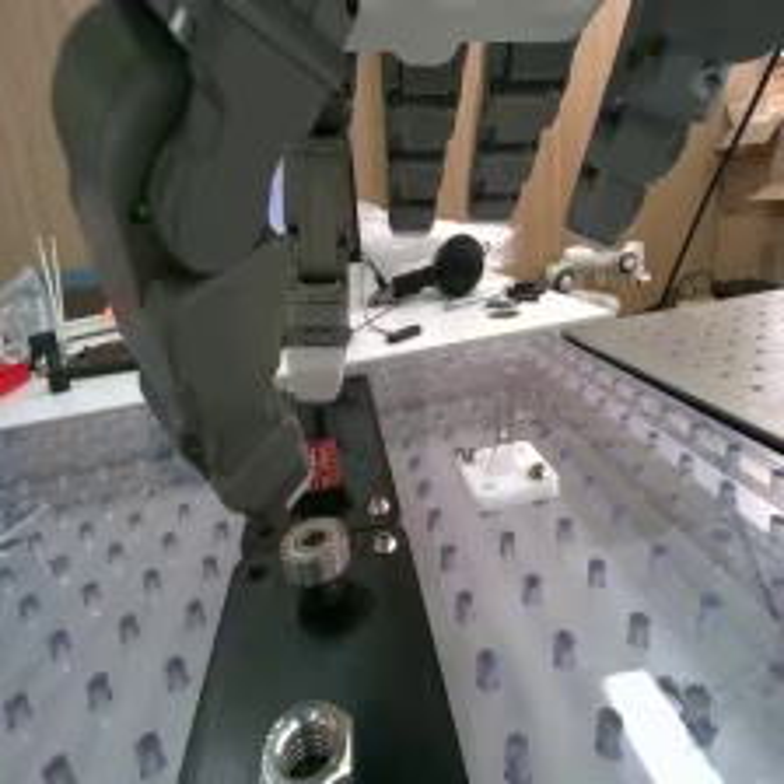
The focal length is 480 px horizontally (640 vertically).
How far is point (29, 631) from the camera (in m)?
0.184
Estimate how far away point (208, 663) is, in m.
0.146
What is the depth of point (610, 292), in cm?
284.6
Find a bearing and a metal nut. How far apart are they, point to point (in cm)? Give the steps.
Bearing: at (316, 551), depth ~ 15.7 cm
Metal nut: at (309, 743), depth ~ 10.3 cm
Offset in the image plane ~ 1.9 cm
Depth offset = 15.7 - 10.3 = 5.4 cm
Straight-line distance = sqrt(offset in the image plane**2 + depth offset**2) = sqrt(1.9**2 + 5.4**2) = 5.7 cm
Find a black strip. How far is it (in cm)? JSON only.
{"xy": [358, 673], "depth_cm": 13.6}
